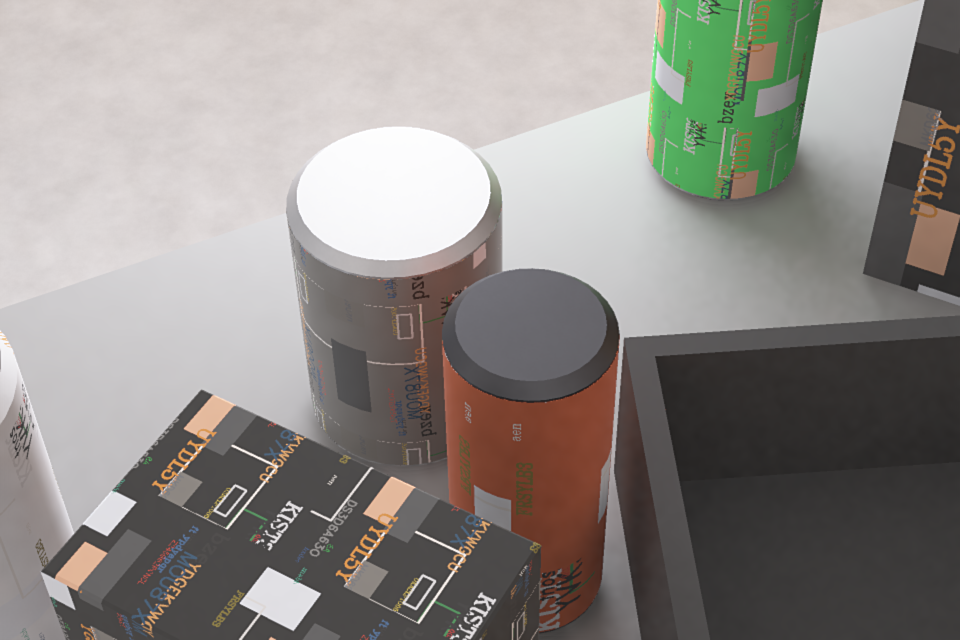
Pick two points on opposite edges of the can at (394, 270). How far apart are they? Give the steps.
Actual size ~ 12.6 cm
Edge pixels: (394, 127), (394, 465)
Size in the image = 465 - 127 = 338 px
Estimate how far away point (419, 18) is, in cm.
230.7
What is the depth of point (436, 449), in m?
0.618
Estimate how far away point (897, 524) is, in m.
0.603
